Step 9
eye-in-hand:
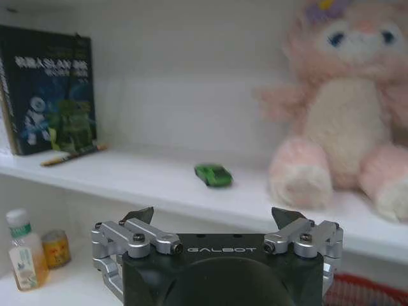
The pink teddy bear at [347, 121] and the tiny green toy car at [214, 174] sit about 19.0 cm from each other.
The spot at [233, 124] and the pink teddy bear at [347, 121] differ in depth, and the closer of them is the pink teddy bear at [347, 121].
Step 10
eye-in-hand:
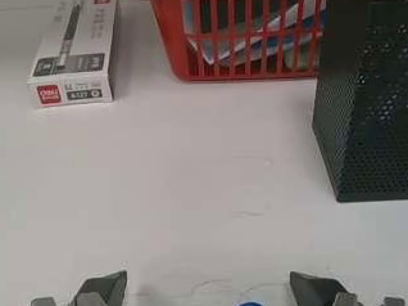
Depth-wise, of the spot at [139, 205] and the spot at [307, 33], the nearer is the spot at [139, 205].
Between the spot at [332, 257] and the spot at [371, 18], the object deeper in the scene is the spot at [332, 257].
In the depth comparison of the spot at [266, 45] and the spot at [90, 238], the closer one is the spot at [90, 238].
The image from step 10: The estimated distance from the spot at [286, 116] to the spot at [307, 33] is 5.8 cm.
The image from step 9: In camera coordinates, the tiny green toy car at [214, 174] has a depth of 36.4 cm.
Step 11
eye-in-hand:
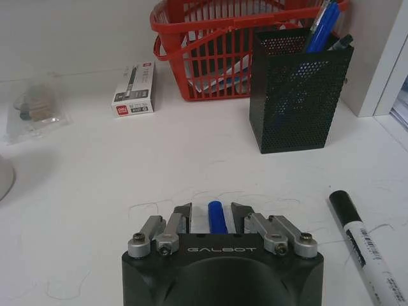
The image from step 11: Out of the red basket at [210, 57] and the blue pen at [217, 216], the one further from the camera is the red basket.
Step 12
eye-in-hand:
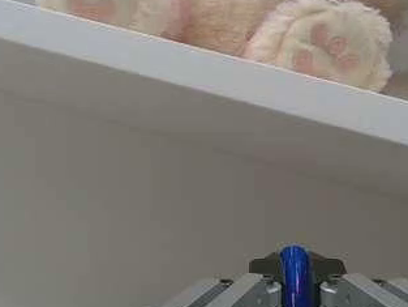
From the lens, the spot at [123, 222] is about 45.9 cm away.
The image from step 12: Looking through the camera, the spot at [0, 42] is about 24.0 cm away.
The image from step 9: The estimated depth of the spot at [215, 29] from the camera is 47.8 cm.
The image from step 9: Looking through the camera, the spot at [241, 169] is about 43.9 cm away.
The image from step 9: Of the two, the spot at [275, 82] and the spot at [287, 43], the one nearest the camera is the spot at [287, 43].
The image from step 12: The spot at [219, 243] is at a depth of 44.2 cm.
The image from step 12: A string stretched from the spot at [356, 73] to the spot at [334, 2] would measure 3.7 cm.
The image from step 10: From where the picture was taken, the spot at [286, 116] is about 33.5 cm away.
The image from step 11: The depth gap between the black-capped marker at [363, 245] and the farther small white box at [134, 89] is 20.0 cm.
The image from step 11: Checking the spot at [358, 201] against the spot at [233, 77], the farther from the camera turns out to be the spot at [233, 77].
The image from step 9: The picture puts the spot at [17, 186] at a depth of 67.8 cm.
